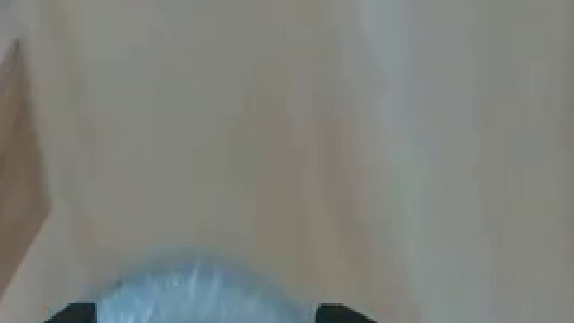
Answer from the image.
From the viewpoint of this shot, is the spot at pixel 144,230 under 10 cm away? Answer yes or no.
no
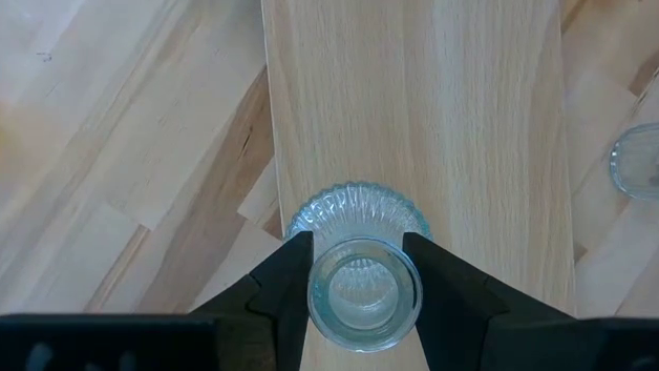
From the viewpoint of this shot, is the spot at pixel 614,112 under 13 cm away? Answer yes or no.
no
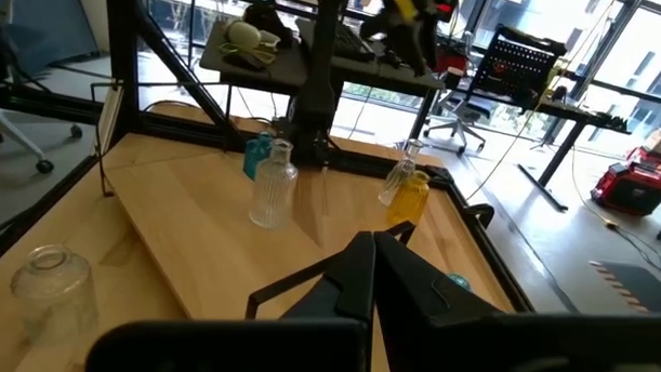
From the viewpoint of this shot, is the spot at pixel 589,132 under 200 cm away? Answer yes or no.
no
